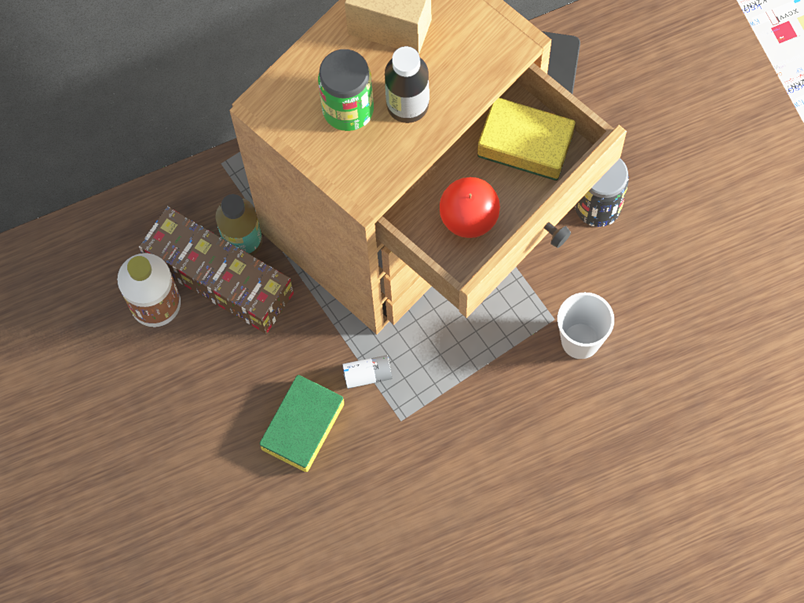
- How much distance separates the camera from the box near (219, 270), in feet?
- Depth: 8.2 ft.
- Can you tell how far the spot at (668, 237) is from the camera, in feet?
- That's 8.4 ft.
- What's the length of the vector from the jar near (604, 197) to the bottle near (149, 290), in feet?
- Best guess: 2.0 ft.
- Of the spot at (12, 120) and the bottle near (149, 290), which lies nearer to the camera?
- The bottle near (149, 290) is closer to the camera.
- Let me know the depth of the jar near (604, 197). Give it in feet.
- The jar near (604, 197) sits about 8.1 ft away.
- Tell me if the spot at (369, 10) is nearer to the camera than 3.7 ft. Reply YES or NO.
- NO
